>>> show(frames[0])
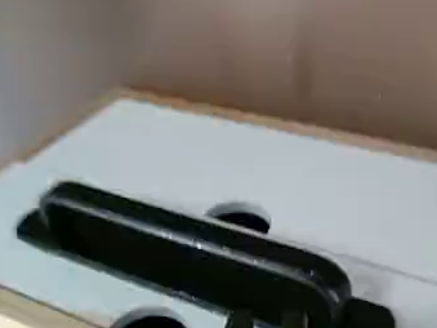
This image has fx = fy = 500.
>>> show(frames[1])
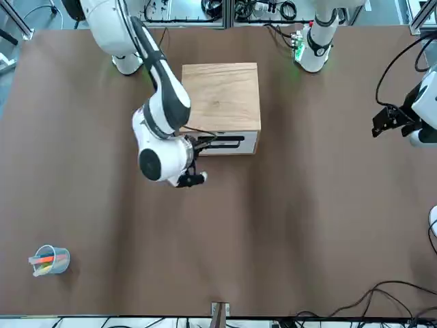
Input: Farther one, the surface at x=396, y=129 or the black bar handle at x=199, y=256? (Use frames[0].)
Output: The surface at x=396, y=129
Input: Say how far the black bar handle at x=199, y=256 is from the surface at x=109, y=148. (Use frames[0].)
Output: 16.0 centimetres
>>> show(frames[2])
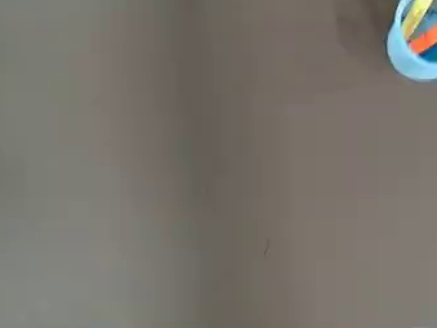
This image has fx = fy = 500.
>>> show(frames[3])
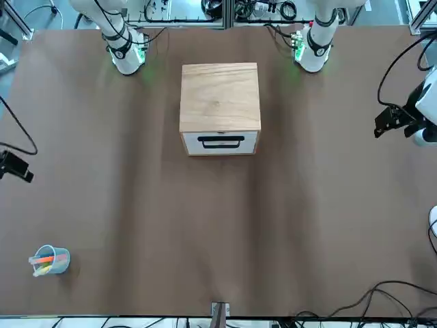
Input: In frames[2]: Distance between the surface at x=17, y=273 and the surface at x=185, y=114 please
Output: 28.6 centimetres
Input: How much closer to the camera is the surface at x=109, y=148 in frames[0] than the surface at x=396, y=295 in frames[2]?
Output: 19.8 centimetres
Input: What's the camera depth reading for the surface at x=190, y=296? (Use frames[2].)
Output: 61.0 centimetres
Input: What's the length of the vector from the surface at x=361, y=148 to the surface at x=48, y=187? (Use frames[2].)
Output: 38.2 centimetres
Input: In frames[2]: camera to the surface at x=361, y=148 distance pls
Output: 56.2 centimetres
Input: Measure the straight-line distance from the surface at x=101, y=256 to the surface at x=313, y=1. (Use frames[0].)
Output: 19.2 centimetres
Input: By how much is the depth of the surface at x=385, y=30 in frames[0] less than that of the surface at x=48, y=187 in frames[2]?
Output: 35.7 centimetres
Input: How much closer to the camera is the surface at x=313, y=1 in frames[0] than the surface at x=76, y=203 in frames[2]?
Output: 33.5 centimetres
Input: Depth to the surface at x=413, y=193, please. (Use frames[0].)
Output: 28.1 centimetres
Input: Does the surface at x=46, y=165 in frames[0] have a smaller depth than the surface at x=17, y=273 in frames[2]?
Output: Yes
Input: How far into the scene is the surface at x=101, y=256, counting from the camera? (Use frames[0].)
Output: 26.0 centimetres
